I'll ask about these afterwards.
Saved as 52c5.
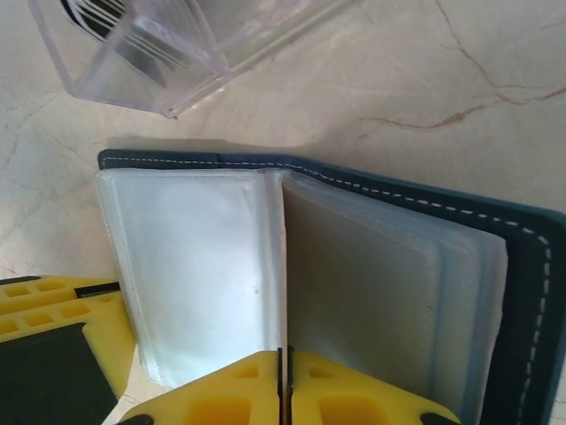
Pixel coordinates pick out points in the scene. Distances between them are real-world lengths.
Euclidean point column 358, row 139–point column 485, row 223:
3.9cm
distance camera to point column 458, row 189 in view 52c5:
9.9cm
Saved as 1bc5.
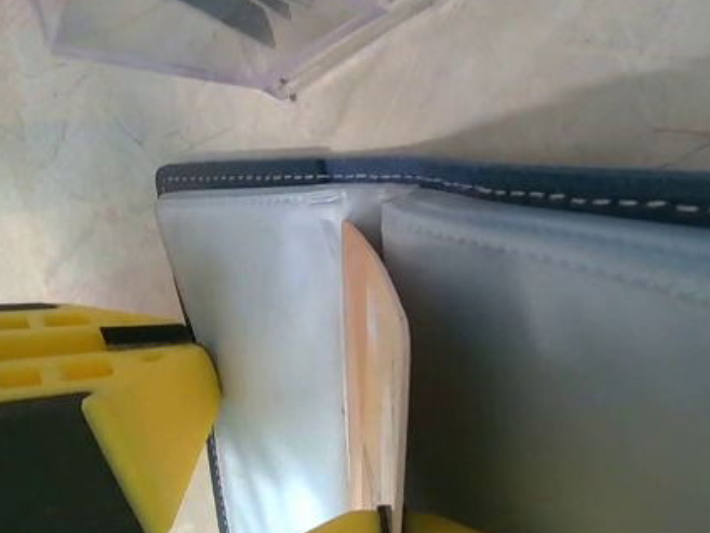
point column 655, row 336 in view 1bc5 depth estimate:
6.7cm
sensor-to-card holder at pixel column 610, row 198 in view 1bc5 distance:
7.8cm
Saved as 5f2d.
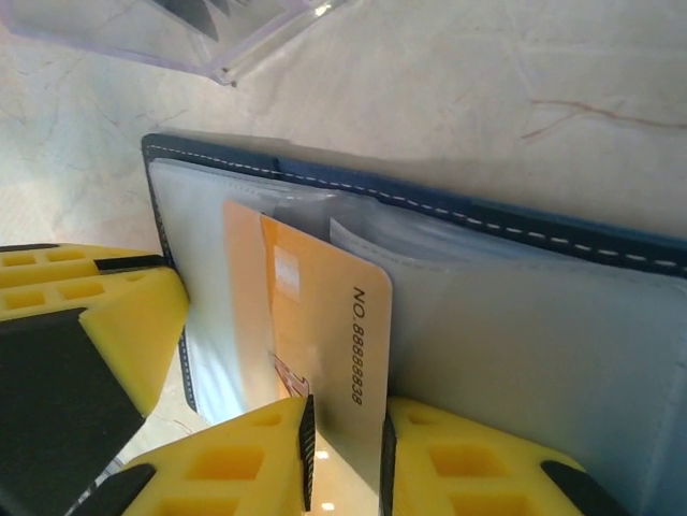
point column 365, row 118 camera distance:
7.9cm
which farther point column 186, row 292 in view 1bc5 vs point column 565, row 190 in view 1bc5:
point column 186, row 292 in view 1bc5
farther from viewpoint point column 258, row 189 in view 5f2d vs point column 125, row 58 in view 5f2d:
point column 125, row 58 in view 5f2d
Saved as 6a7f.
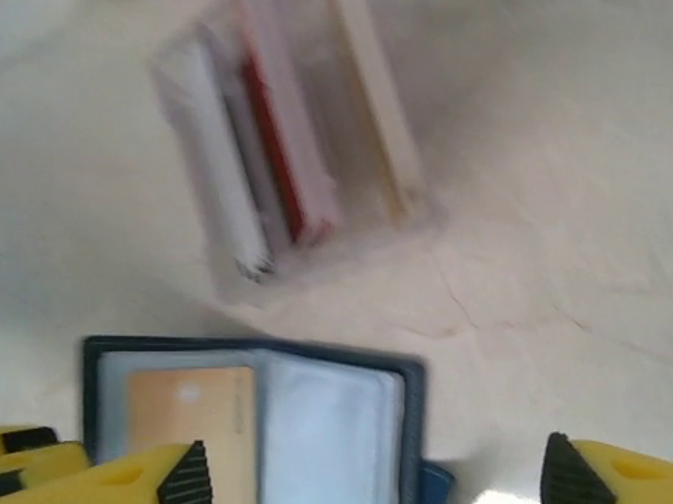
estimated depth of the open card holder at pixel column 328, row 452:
25.9cm
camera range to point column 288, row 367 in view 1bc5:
13.4cm
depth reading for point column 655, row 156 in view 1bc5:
7.6cm
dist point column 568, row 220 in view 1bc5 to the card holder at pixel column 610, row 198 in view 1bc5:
0.6cm
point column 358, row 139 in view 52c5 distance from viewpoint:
10.8cm
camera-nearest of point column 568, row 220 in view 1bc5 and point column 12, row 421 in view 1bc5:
point column 568, row 220 in view 1bc5
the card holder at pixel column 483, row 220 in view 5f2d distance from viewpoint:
6.8cm
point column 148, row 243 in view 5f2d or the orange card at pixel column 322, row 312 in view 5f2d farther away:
point column 148, row 243 in view 5f2d
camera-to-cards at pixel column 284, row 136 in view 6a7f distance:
19.5cm
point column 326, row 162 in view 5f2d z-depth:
8.8cm
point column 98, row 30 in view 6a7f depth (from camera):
31.9cm
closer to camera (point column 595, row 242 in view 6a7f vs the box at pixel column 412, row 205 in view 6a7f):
the box at pixel column 412, row 205 in view 6a7f
